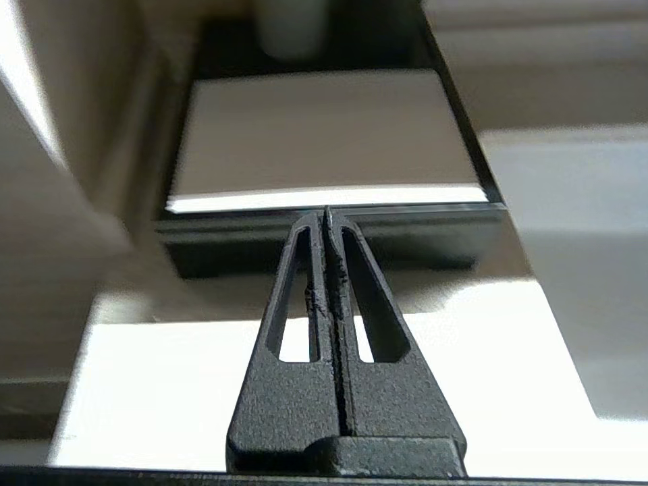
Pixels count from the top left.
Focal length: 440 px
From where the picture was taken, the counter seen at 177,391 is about 269 mm away.
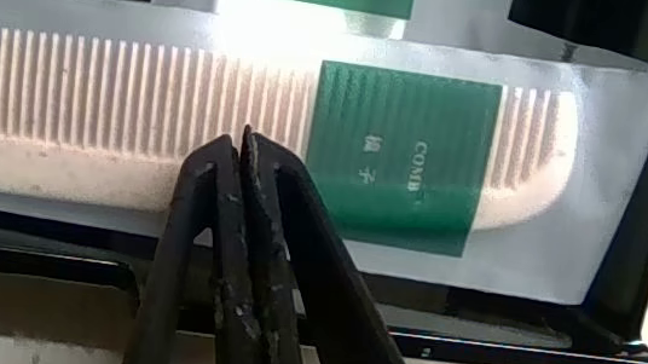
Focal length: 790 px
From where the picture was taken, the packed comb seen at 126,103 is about 131 mm away.
